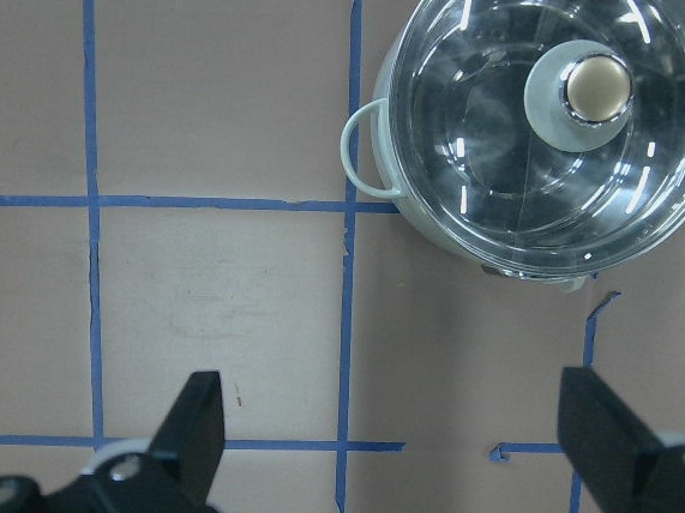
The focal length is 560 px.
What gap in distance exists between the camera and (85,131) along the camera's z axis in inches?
20.05

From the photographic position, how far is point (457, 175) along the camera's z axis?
47.5 centimetres

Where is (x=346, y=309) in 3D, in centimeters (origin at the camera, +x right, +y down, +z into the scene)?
(0.3, 5.1, 53.6)

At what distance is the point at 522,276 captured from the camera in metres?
0.404

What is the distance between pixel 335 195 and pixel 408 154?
14.2 cm

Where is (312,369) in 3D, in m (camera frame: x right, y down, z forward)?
(-0.029, 0.109, 0.543)

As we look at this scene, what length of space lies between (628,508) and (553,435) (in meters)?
0.528

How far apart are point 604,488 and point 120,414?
0.516 m

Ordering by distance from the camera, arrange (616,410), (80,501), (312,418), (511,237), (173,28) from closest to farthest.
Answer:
(80,501) → (616,410) → (511,237) → (173,28) → (312,418)

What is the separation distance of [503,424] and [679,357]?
0.185 meters

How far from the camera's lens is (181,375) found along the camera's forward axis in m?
0.542

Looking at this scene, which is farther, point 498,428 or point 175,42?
point 498,428

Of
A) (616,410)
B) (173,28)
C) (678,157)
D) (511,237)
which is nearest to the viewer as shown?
(616,410)

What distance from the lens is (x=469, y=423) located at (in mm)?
553

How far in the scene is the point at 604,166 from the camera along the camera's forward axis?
45.3 centimetres

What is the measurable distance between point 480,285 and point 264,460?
0.271m

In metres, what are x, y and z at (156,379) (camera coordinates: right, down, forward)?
(-0.178, 0.118, 0.542)

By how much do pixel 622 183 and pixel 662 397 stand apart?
0.249 metres

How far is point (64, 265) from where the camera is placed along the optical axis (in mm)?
525

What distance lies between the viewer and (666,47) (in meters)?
0.397

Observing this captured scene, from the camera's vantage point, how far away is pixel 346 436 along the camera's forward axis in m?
0.553

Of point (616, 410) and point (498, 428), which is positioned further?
point (498, 428)

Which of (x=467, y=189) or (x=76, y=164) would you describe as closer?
(x=467, y=189)
